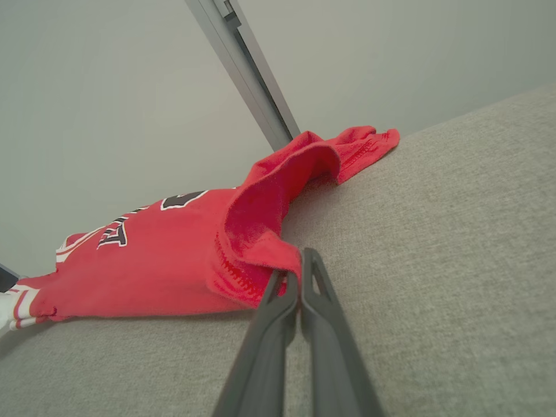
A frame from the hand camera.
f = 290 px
The estimated depth of the spot at pixel (534, 292) from the camera is 90 mm.
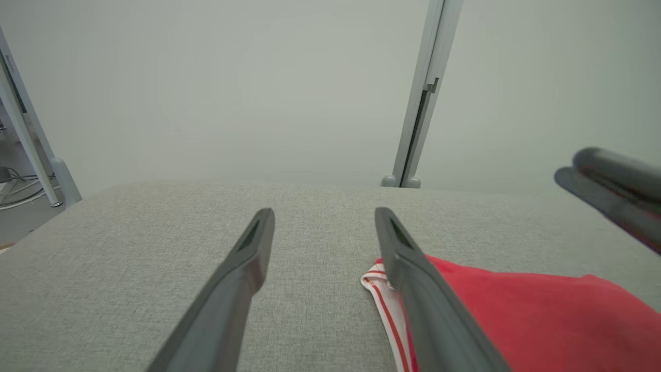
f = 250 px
The estimated depth of the spot at pixel (375, 129) from the camera is 673 mm.
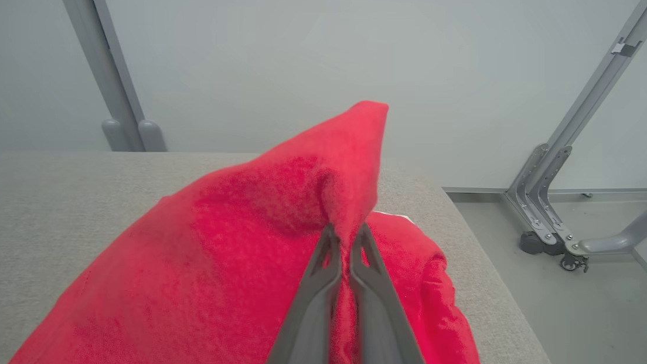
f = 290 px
The estimated depth of the angled metal bracket at (542, 221) from the camera is 687 mm.
